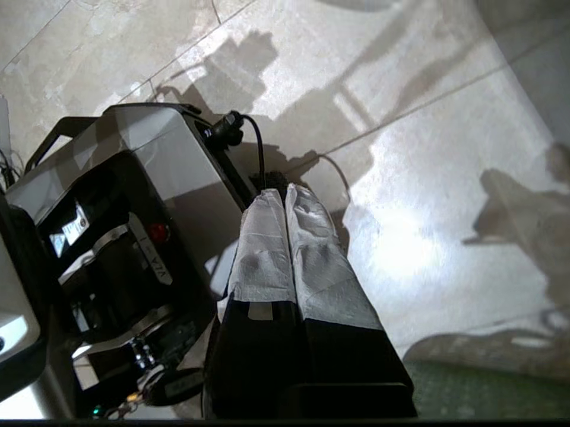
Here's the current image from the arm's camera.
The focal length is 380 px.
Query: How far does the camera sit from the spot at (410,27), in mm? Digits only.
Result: 613
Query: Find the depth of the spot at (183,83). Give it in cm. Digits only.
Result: 78.4
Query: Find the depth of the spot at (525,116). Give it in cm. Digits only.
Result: 55.3
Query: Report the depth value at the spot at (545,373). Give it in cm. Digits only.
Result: 53.4
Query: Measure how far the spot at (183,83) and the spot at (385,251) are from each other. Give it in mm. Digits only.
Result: 521
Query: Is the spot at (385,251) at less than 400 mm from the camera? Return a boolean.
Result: false
